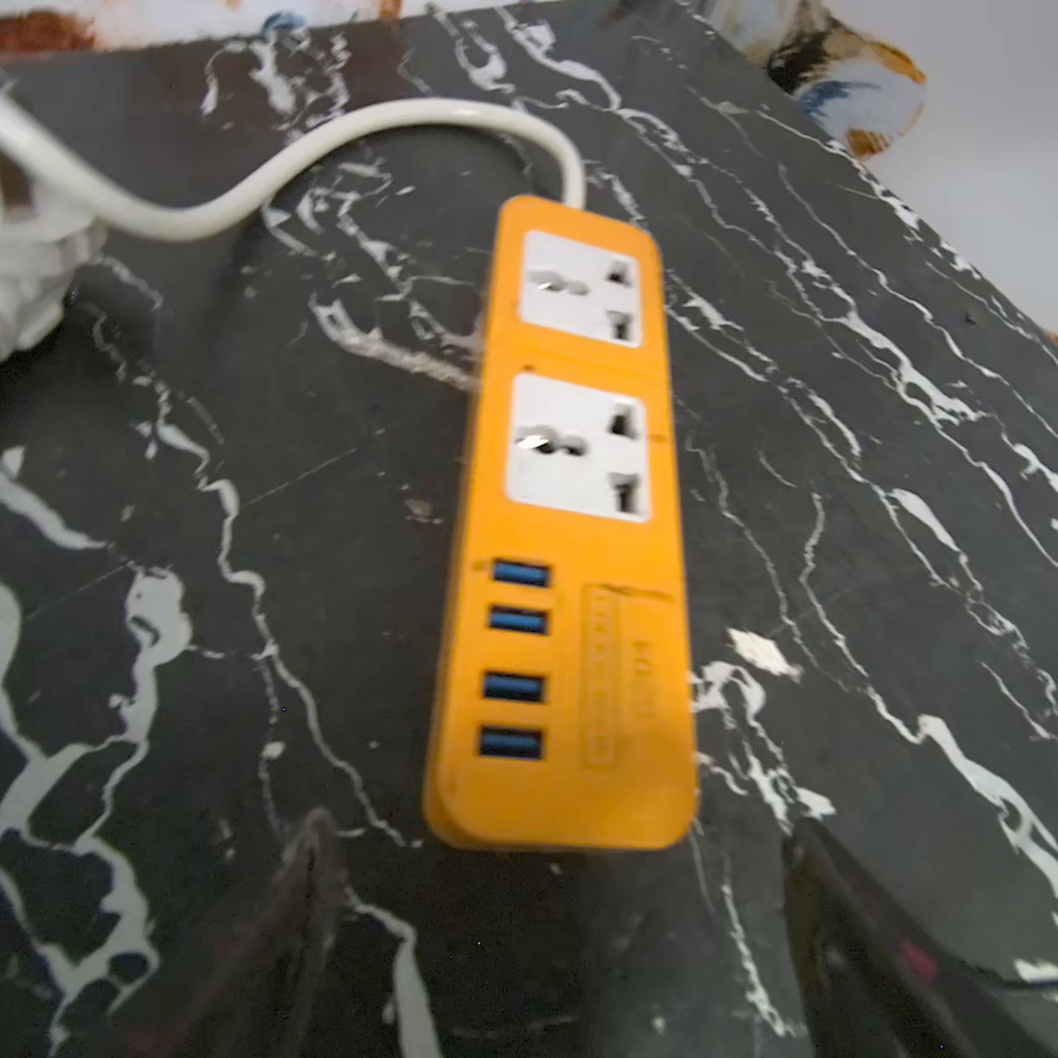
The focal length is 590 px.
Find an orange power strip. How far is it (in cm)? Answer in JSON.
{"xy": [564, 733], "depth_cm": 10.9}
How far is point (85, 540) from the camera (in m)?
0.131
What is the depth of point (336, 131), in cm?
20.3
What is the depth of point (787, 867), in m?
0.096
